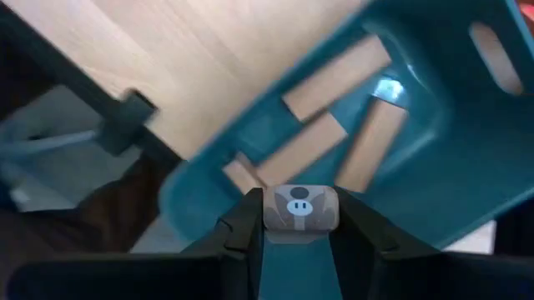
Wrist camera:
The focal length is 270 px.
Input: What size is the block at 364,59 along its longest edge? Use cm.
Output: ~7.4 cm.
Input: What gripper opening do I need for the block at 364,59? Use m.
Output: ~0.023 m.
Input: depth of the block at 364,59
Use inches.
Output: ~7.1 in.
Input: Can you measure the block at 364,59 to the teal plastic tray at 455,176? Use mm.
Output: ~101 mm.
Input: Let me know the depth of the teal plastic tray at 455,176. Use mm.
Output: ~183 mm.
